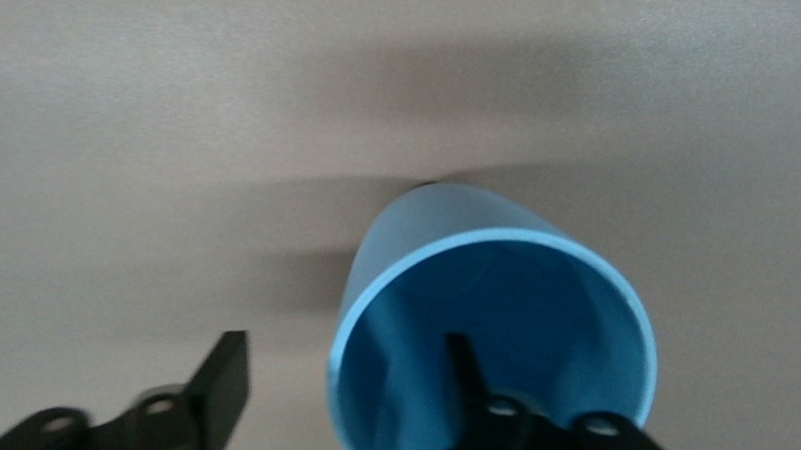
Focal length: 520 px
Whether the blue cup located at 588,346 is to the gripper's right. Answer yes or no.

yes

